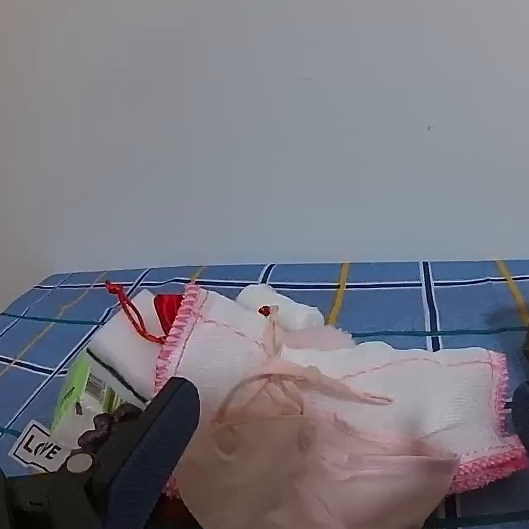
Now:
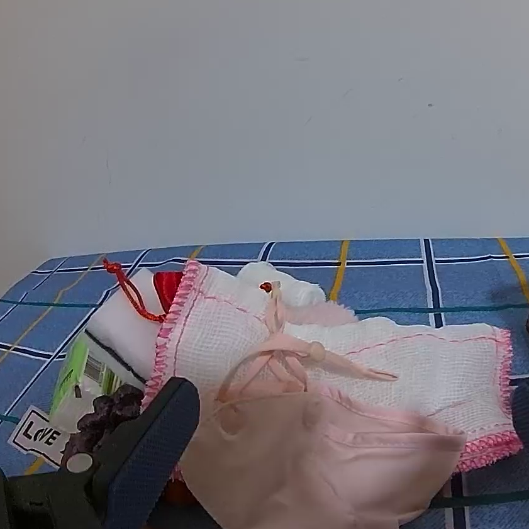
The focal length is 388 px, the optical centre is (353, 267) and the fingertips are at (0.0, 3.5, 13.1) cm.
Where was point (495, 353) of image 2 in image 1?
[490, 376]
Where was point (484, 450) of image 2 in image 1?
[477, 472]
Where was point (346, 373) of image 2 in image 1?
[342, 397]
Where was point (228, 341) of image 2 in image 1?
[226, 364]
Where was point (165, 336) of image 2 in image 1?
[165, 359]
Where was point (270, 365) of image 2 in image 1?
[267, 388]
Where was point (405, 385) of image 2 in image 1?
[400, 409]
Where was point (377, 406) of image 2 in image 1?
[373, 429]
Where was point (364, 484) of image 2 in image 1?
[358, 504]
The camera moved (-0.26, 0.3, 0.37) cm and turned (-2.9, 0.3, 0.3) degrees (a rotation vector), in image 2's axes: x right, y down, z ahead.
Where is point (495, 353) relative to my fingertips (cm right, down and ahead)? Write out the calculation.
Match in image 1: (490, 376)
Lens distortion: too large to triangulate
Estimated depth ≈ 19.9 cm
Right of the camera ≈ 7.8 cm
Down from the camera ≈ 4.7 cm
From the fingertips = (right, down, depth) − fingertips = (7.8, 4.7, 19.9) − (0.0, 3.5, 13.1) = (7.8, 1.2, 6.8) cm
Would the fingertips close on that exact spot? no
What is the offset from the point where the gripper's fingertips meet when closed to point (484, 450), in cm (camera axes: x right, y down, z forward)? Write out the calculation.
Match in image 1: (477, 472)
Lens distortion: too large to triangulate
Estimated depth ≈ 15.5 cm
Right of the camera ≈ 6.0 cm
Down from the camera ≈ 8.3 cm
From the fingertips = (right, down, depth) − fingertips = (6.0, 8.3, 15.5) − (0.0, 3.5, 13.1) = (6.0, 4.8, 2.4) cm
Would the fingertips close on that exact spot? no
